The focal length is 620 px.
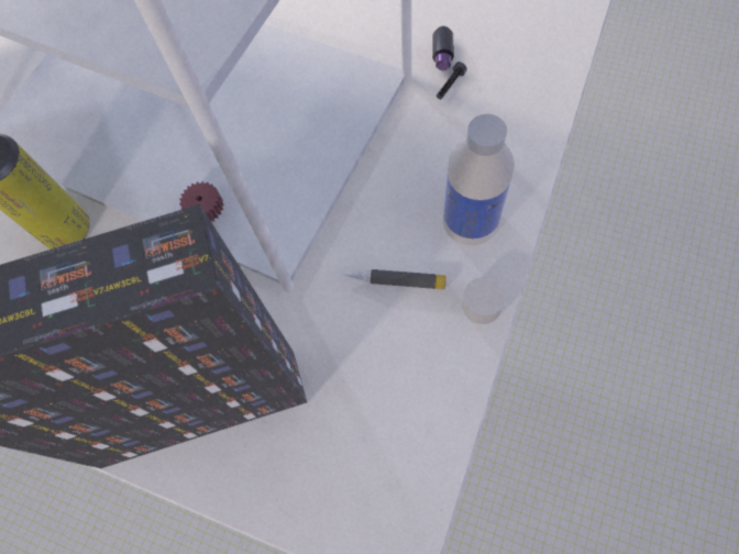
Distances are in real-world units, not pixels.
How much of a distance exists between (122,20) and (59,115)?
0.372m

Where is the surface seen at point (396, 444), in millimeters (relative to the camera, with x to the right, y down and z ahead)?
(23, 144, 533)

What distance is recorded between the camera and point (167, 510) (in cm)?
140.3

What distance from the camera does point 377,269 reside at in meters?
0.585

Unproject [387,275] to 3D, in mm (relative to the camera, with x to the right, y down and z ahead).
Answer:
(17, -2, 580)

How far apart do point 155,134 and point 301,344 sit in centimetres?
29.0

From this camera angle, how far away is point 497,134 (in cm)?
47.4

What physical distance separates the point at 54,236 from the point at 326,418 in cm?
32.0

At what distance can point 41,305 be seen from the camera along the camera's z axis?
30.0 cm

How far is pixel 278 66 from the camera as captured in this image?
2.270 feet

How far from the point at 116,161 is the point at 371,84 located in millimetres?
286

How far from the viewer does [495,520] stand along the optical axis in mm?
1353

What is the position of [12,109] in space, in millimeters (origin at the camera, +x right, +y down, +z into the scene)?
(-404, -190, 693)

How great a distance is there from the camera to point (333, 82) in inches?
26.68

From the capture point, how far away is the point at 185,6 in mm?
371

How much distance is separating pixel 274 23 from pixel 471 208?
1.209 feet

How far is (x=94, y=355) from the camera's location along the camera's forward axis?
324 mm

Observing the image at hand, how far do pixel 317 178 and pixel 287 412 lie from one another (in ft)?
0.777
